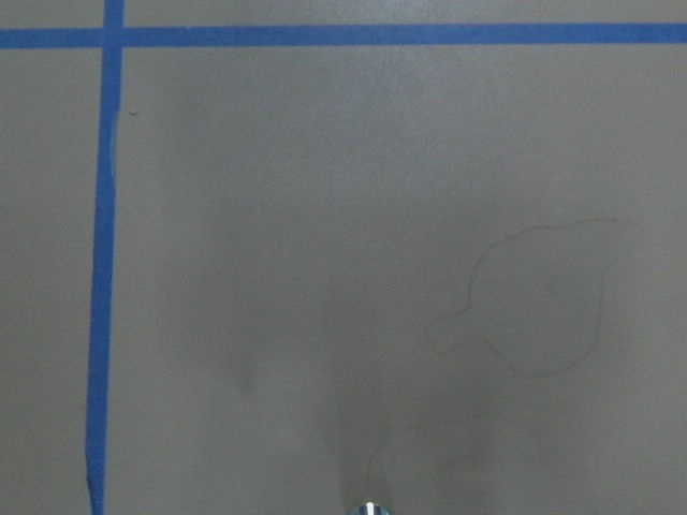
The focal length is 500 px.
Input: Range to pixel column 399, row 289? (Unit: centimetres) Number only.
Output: 23.3
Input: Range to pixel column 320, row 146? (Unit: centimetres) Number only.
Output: 23.6
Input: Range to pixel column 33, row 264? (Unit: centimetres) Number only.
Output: 23.8
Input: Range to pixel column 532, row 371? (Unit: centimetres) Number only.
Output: 22.9
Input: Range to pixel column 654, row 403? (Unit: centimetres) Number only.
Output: 22.7
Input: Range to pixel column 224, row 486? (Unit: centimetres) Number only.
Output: 23.1
